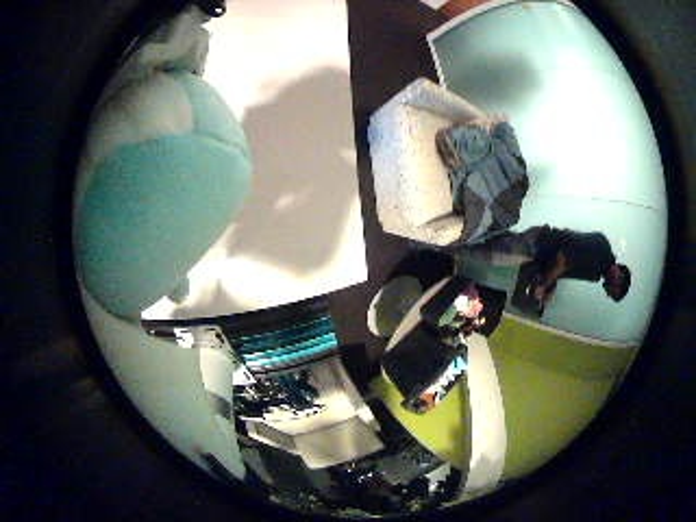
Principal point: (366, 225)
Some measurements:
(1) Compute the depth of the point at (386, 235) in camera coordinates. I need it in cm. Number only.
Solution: 126.6
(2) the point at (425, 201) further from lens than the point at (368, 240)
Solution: no
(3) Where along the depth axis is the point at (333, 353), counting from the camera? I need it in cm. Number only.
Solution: 33.2
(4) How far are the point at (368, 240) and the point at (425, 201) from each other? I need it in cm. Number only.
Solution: 53.2
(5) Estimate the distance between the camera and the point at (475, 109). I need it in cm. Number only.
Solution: 81.0
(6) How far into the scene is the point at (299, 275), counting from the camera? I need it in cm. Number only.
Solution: 25.2
